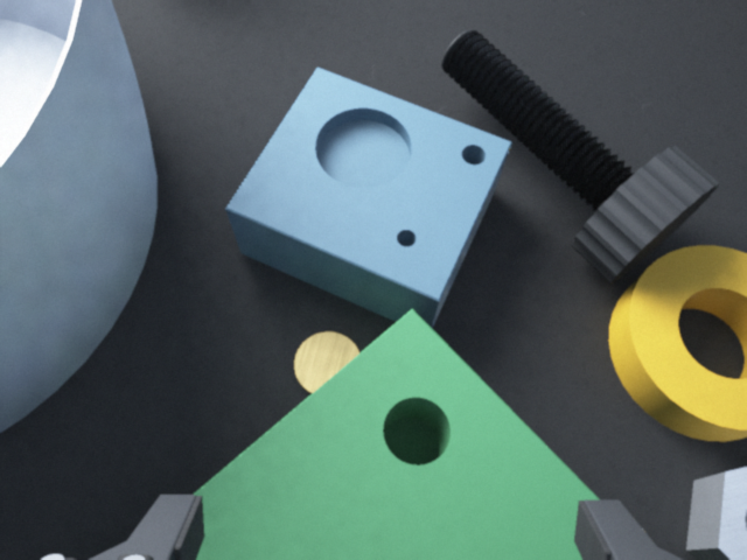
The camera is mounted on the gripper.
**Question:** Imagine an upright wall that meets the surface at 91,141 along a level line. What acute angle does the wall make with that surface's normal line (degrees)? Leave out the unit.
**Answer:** 88

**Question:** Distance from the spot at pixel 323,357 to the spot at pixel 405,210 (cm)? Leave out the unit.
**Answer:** 5.8

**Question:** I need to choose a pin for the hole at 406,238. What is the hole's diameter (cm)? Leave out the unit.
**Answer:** 0.6

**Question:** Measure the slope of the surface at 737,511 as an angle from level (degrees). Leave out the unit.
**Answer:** 0

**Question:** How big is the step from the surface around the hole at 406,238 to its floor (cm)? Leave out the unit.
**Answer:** 0.8

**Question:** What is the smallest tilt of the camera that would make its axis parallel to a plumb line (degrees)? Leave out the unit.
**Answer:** 24

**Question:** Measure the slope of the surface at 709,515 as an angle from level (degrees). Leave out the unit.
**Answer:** 90

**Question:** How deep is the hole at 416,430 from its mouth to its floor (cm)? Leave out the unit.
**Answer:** 2.7

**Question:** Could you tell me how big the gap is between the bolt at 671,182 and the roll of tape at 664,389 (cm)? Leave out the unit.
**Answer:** 0.4

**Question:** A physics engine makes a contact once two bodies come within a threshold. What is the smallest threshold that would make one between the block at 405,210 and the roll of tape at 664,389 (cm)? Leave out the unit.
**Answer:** 5.7

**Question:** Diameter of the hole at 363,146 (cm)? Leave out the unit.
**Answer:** 3.3

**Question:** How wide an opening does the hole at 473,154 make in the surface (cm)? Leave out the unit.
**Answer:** 0.8

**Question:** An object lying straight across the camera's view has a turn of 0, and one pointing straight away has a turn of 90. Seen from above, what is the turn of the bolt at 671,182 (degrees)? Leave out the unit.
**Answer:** 51

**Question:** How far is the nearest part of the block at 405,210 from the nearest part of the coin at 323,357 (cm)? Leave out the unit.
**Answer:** 1.3

